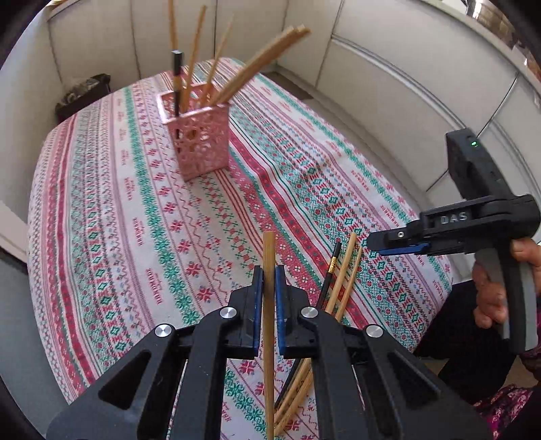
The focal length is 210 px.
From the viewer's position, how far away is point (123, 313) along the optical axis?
158 millimetres

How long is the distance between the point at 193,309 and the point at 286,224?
13.6 cm

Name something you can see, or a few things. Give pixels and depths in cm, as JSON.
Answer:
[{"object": "pink holey plastic holder", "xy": [200, 141], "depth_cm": 22.5}]

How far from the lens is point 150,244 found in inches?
7.87

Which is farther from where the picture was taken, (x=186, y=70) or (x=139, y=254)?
(x=186, y=70)

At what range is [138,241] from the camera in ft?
0.651

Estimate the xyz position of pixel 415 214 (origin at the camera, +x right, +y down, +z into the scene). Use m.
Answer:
(0.233, -0.012, 0.276)

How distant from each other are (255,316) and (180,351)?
0.034m

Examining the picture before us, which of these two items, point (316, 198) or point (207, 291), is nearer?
point (207, 291)

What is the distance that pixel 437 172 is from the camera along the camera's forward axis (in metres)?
0.574

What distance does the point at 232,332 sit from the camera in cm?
7.1

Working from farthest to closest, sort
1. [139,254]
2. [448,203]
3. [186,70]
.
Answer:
[448,203]
[186,70]
[139,254]

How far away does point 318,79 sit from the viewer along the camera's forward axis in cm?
87.0

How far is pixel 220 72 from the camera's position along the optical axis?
1.348 feet

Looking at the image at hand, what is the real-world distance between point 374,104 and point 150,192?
0.866 m

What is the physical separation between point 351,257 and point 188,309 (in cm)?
18.6

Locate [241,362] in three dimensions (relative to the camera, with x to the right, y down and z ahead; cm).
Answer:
(-2.7, 13.0, 16.0)

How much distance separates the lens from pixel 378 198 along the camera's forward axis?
0.278 m
